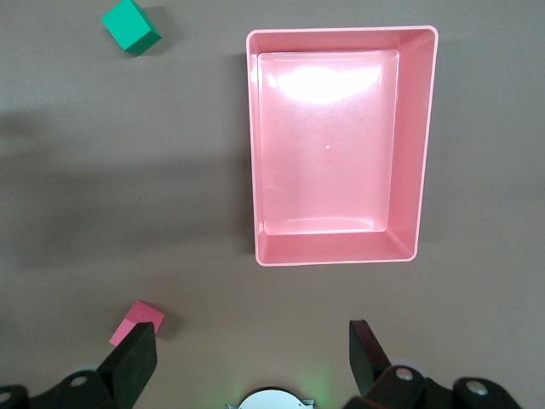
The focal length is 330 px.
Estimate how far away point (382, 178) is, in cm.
56.0
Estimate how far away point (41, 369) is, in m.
0.669
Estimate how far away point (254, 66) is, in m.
0.469
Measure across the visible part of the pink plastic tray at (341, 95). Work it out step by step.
Real span ≈ 32.2 cm
Edge pixels: (341, 29), (347, 261)
Span in pixels = √((347 - 341)² + (261 - 29)²) = 232 px
